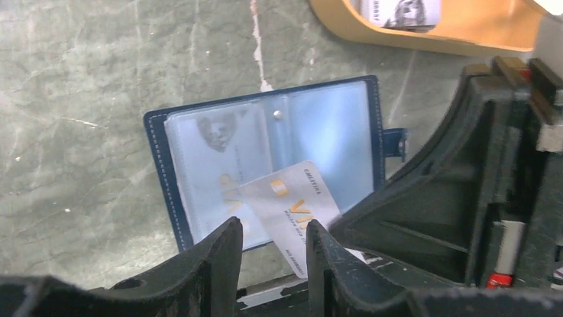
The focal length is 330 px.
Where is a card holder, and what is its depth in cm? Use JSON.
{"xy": [224, 141], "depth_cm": 19.8}
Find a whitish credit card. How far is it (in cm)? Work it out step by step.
Location: (289, 198)
Endpoints: (270, 234), (330, 193)
Size in the image = √((330 − 270)² + (234 − 193)²) = 73 px
True size ≈ 4.8 cm
Depth = focal length × true size / size in the image = 330 × 4.8 / 73 = 21.7 cm
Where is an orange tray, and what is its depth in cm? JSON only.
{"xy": [484, 27], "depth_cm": 25.8}
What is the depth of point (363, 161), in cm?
23.8
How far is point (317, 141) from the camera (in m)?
0.22
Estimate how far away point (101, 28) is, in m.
0.17
